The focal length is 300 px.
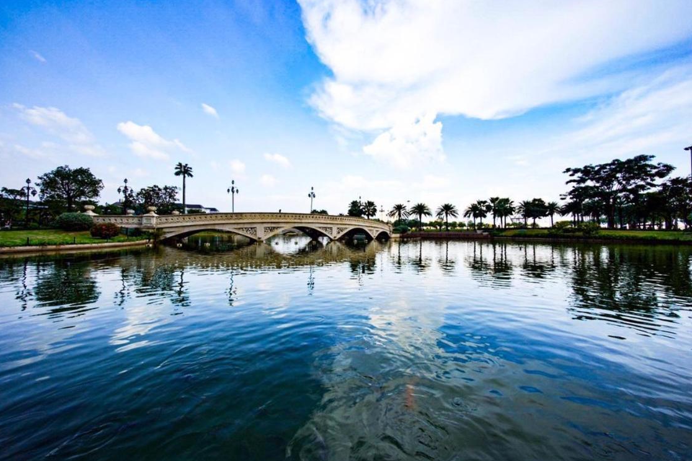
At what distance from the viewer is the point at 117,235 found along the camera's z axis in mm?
46540

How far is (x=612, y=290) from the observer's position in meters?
15.1

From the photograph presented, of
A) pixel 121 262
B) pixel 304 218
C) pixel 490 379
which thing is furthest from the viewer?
pixel 304 218

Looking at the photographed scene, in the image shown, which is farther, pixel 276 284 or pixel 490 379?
pixel 276 284

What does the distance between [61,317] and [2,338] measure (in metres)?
2.06

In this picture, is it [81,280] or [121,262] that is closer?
[81,280]

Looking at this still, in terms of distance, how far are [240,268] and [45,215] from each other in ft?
239

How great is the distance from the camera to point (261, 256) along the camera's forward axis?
32597 millimetres

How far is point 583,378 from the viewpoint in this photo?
620 cm

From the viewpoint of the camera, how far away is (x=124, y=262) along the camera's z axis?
2657 centimetres

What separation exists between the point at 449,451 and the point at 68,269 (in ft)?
91.3

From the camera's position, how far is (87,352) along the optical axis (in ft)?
26.5

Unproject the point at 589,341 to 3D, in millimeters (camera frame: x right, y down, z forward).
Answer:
(7107, 3241, 8284)

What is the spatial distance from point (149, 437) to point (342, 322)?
6285 mm

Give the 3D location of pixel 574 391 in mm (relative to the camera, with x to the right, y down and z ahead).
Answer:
(4548, 3195, 5699)

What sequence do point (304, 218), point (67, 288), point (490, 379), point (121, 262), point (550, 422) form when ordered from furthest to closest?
point (304, 218) > point (121, 262) > point (67, 288) > point (490, 379) > point (550, 422)

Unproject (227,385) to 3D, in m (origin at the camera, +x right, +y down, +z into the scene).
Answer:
(-2.36, 3.13, 6.28)

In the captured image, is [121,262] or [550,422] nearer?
[550,422]

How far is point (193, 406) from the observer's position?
5.59 meters

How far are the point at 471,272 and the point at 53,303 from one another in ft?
77.3

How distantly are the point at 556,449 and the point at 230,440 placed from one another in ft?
15.5

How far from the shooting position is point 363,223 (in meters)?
67.8

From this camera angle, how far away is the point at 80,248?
123ft
